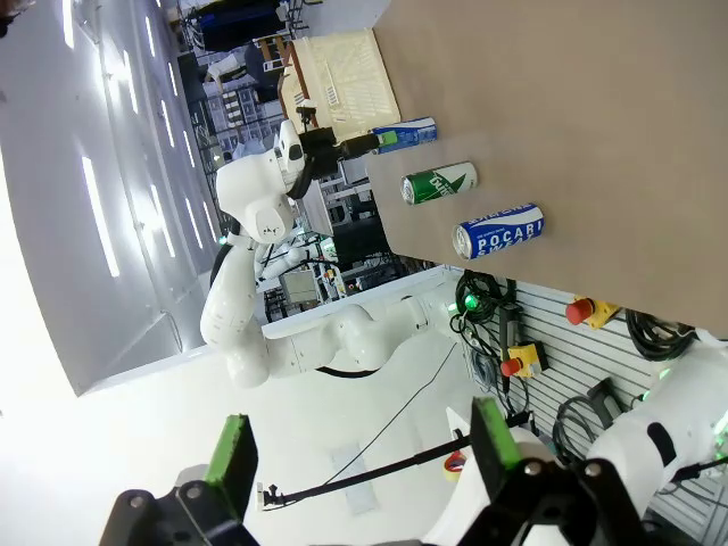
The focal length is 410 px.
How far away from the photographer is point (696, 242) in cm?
33.6

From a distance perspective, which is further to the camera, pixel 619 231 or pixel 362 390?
pixel 362 390

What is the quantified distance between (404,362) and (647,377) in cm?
109.7

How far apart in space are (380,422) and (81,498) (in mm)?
1522

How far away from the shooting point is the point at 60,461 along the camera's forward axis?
4.930ft

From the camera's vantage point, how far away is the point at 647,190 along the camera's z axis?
1.247 ft

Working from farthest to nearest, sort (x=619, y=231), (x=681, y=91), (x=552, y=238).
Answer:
(x=552, y=238) > (x=619, y=231) > (x=681, y=91)

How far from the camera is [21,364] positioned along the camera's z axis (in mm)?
1573

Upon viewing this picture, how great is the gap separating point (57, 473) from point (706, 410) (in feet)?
7.72

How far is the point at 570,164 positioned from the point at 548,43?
0.17 m

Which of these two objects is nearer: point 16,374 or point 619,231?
point 619,231

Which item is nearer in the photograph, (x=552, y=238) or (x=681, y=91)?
(x=681, y=91)

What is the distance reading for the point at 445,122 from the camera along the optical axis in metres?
0.75

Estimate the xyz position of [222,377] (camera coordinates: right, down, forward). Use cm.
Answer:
(-53.4, 35.9, 155.1)

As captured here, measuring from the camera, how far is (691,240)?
34.3 cm

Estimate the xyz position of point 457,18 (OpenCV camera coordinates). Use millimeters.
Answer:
(166, -443, 575)

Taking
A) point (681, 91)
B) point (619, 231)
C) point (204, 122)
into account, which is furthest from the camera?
point (204, 122)

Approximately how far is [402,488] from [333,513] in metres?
0.30

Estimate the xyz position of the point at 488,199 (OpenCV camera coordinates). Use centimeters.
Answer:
(23.8, -15.7, 71.9)

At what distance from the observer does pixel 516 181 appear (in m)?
0.62

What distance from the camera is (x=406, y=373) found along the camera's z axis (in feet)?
5.29

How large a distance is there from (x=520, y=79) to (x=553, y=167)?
0.451ft

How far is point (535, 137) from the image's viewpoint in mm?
532
